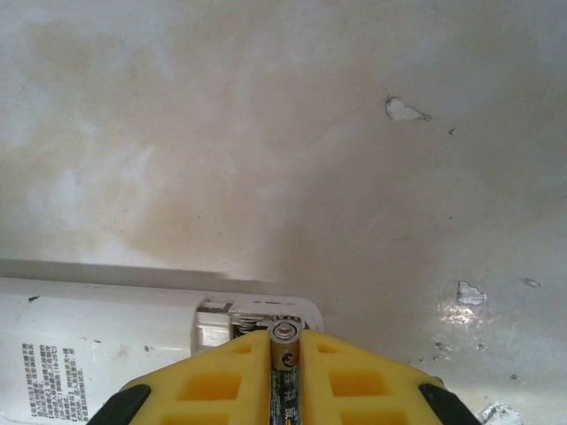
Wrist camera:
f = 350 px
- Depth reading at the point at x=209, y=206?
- approximately 11 centimetres
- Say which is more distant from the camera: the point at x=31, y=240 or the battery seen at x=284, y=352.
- the point at x=31, y=240
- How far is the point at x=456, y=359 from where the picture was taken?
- approximately 10 centimetres
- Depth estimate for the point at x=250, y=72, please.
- approximately 10 centimetres
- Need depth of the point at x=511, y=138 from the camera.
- approximately 9 centimetres
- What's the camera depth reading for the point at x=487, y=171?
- approximately 9 centimetres
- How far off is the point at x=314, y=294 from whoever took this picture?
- approximately 11 centimetres
